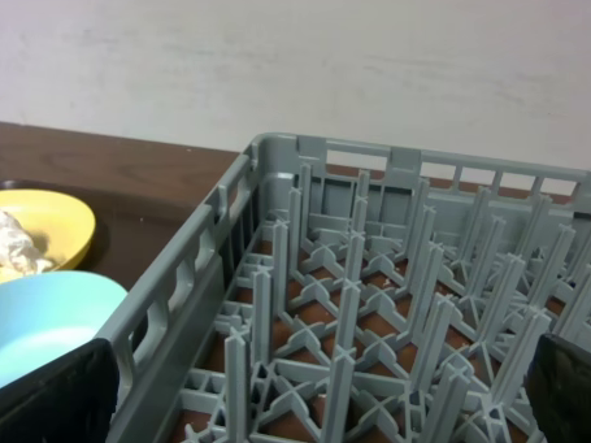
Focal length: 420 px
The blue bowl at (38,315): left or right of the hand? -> Easy: left.
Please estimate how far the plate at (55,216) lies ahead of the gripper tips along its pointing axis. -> Something like 31.2 cm.
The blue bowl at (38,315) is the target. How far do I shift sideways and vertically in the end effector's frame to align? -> Move 19.4 cm to the left and 11.0 cm down.
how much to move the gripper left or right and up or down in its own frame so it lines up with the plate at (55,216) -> In the gripper's own frame, pointing the fingers straight at the plate at (55,216) calls for a shift of 26.4 cm to the left and 10.0 cm down.
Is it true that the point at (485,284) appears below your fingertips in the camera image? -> No.
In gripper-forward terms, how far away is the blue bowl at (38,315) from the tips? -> About 16.4 cm along the axis.
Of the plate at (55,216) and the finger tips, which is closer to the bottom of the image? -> The finger tips are closer to the bottom edge than the plate at (55,216).
